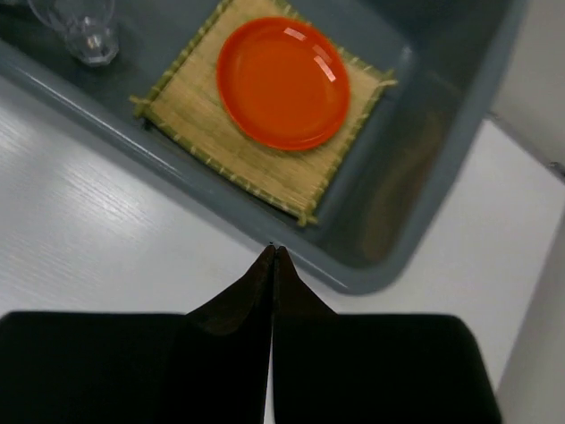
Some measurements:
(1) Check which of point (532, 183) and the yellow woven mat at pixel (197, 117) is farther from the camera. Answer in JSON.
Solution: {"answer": "point (532, 183)"}
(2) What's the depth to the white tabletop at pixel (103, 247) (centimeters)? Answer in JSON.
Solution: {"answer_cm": 34.9}
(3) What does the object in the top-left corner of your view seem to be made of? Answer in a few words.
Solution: Clear glass or plastic
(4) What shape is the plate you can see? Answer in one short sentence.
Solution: The plate is round.
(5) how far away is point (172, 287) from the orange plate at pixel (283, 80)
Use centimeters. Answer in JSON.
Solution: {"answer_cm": 25.9}
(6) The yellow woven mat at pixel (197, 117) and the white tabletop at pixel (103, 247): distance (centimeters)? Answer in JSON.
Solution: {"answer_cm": 16.3}
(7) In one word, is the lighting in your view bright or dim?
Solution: Dim
